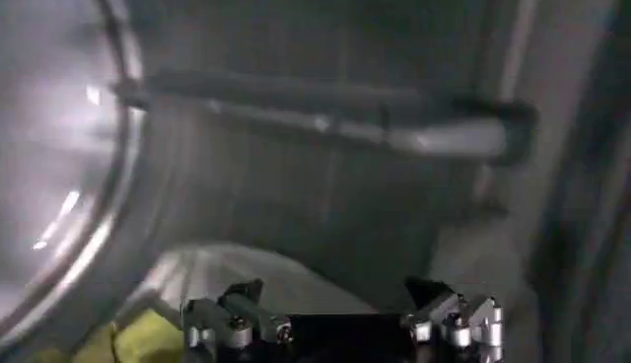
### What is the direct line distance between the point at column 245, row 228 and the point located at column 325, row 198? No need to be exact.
approx 9 cm

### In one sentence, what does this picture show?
A robot gripper is in front of a blurry grey metal interior that looks like the inside of a washer or dryer drum, with something white and something yellow near the bottom.

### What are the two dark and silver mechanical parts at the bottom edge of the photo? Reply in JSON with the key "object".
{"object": "gripper jaws"}

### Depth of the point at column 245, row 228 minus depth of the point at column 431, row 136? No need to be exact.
By about 5 cm.

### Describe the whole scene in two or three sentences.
The view is dim and blurry, showing grey metal surfaces that look like the inside of a machine drum, with a shiny round part on the left and a long raised bar across the upper part. Something pale and something yellow lie near the bottom left. The two metal jaws of a gripper stick up at the bottom edge.

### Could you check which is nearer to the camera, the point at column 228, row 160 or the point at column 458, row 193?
Going with the point at column 458, row 193.

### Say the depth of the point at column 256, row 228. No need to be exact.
Maybe 32 cm.

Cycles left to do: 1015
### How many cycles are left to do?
There are 1015 cycles left to do.

